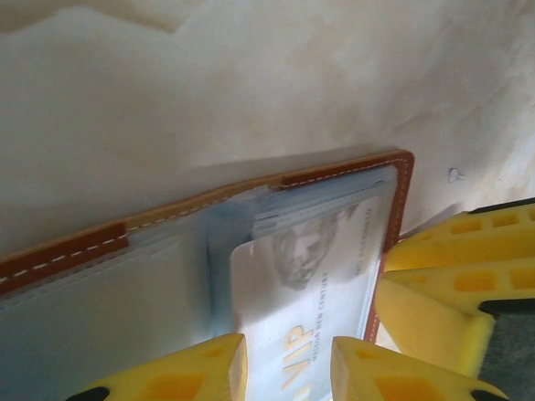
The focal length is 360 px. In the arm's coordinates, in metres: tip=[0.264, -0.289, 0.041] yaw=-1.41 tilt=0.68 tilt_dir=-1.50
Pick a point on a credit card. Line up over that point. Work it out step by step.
Credit card: at (302, 311)
Going straight down, the gripper lands at: (267, 330)
Gap right in the image ≈ 0.013 m
Gap up in the image ≈ -0.001 m
Image right, in the arm's axes = (cos(yaw), sin(yaw)) = (cos(-1.41), sin(-1.41)) = (0.160, -0.987)
Image up, in the arm's axes = (-sin(yaw), cos(yaw)) = (0.987, 0.160)
Move = gap right * image right + gap up * image up = 0.013 * (0.160, -0.987) + (-0.001) * (0.987, 0.160) = (0.001, -0.013) m
Goal = tip + move = (0.264, -0.289) + (0.001, -0.013) = (0.265, -0.302) m
Distance to move = sqrt(0.001^2 + (-0.013)^2) = 0.013 m
Already lined up (within 0.02 m)? 0.013 < 0.02, so yes
